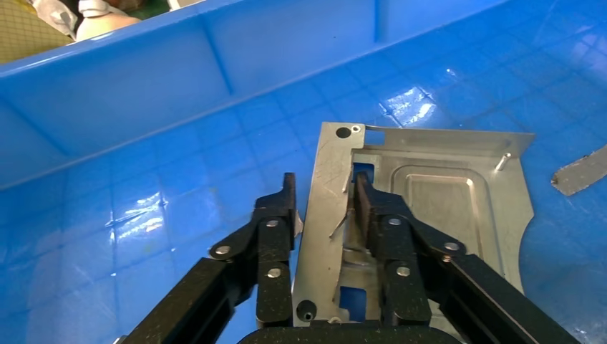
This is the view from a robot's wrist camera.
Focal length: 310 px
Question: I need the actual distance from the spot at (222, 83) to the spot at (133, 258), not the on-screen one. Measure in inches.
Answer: 6.6

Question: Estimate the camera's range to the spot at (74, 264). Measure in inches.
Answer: 9.1

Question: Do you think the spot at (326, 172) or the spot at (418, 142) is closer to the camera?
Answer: spot at (326, 172)

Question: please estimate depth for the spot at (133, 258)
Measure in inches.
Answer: 9.0

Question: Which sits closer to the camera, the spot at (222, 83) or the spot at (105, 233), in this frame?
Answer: spot at (105, 233)

